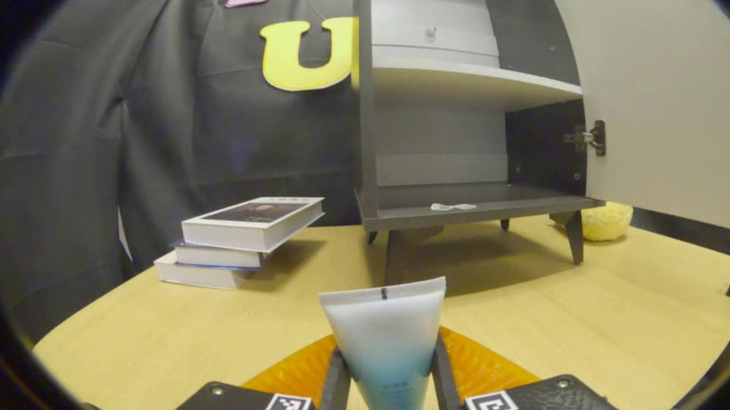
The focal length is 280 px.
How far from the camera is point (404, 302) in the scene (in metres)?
0.104

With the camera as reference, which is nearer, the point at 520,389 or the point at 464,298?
the point at 520,389

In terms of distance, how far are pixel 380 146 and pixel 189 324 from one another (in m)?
0.524

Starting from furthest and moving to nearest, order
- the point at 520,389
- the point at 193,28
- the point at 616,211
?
the point at 193,28, the point at 616,211, the point at 520,389

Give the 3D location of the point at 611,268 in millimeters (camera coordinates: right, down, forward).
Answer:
(443, 138, 335)

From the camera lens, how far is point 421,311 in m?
0.106

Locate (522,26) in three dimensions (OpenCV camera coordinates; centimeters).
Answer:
(36.4, -48.8, 43.9)

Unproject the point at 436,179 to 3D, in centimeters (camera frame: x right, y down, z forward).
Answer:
(16.2, -6.7, 60.9)

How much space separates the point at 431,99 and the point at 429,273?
14.40 inches

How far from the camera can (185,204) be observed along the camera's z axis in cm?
76.9

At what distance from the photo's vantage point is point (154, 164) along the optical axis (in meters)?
0.720

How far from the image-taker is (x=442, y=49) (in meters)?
0.569

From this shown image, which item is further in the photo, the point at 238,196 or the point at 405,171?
the point at 238,196

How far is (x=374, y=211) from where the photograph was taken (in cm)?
32.1

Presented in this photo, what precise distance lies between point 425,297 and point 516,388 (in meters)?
0.058

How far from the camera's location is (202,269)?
40.1cm

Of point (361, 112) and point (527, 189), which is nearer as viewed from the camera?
point (361, 112)

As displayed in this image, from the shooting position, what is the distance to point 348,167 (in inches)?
31.99

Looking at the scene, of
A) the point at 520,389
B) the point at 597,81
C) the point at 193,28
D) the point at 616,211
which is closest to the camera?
the point at 520,389

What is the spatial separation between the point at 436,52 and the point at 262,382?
0.742 metres

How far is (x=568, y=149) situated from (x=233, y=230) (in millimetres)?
590

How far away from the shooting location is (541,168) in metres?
0.481

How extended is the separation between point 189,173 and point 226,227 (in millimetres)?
538
